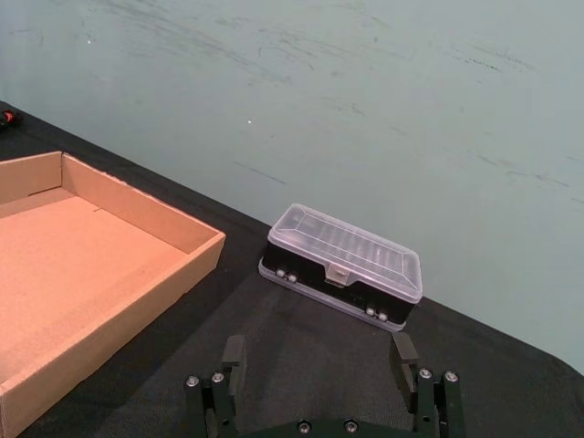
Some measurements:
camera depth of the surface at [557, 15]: 19.0in
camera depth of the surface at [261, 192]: 28.9in
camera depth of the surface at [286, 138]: 26.5in
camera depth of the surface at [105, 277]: 11.4in
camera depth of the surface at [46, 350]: 8.7in
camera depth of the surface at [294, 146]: 26.5in
